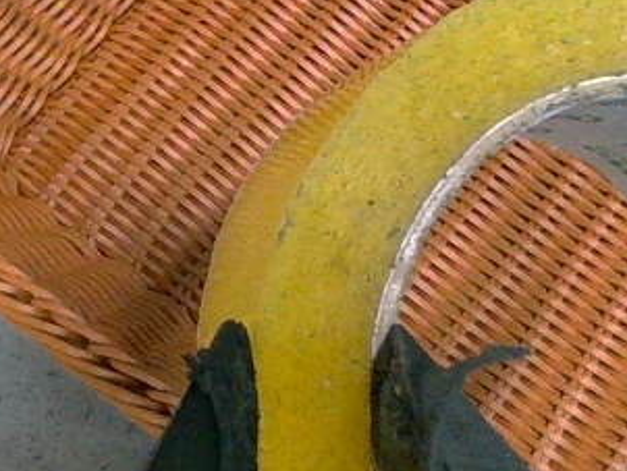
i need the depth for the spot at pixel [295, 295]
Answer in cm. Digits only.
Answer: 9.8
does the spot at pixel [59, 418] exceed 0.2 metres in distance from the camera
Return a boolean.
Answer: true
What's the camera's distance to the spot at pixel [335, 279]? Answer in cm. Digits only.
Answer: 9.9
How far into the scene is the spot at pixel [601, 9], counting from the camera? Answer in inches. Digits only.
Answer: 4.2
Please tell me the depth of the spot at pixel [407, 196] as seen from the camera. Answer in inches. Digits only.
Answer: 4.0
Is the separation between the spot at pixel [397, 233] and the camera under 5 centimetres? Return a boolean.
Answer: false
